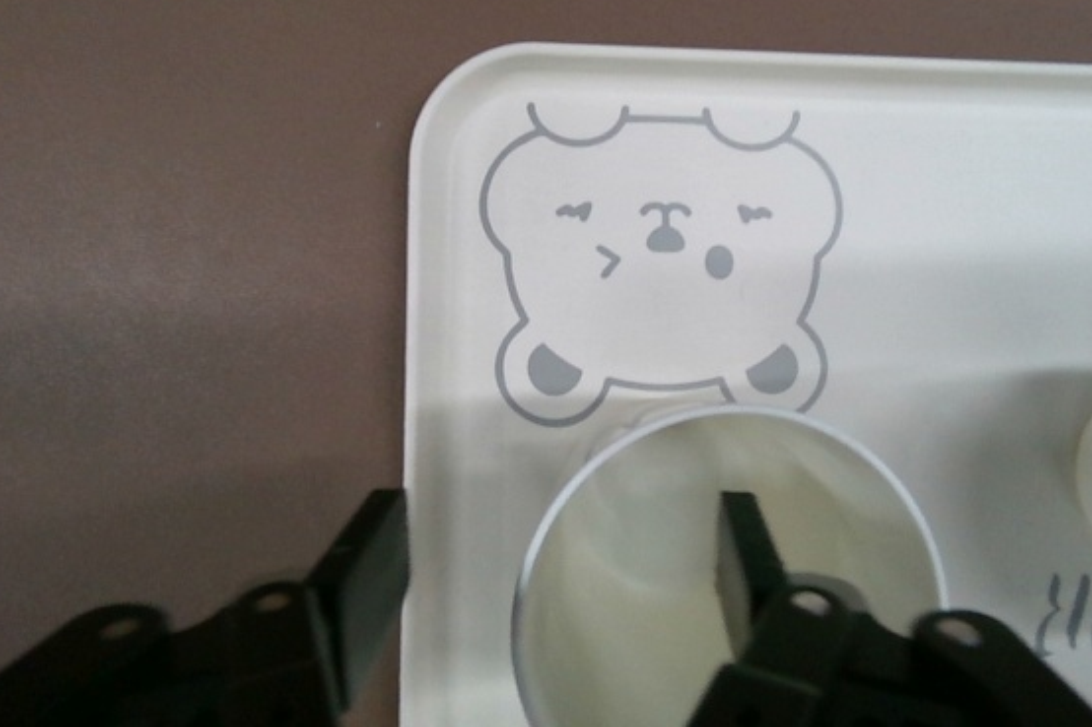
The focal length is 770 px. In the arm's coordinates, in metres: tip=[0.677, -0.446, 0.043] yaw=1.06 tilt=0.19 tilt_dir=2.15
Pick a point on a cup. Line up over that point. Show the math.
Cup: at (617, 627)
Spot straight below the gripper: (558, 506)
Gap right in the image ≈ 0.015 m
Gap up in the image ≈ -0.029 m
Image right, in the arm's axes = (cos(yaw), sin(yaw)) = (cos(1.06), sin(1.06)) = (0.489, 0.872)
Image up, in the arm's axes = (-sin(yaw), cos(yaw)) = (-0.872, 0.489)
Move = gap right × image right + gap up × image up = 0.015 × (0.489, 0.872) + (-0.029) × (-0.872, 0.489) = (0.033, -0.001) m
Target = tip + move = (0.677, -0.446) + (0.033, -0.001) = (0.710, -0.447) m
Distance to move = √(0.033² + (-0.001)²) = 0.033 m
Lined up to begin with (within 0.02 m)? 0.033 ≥ 0.02, so no
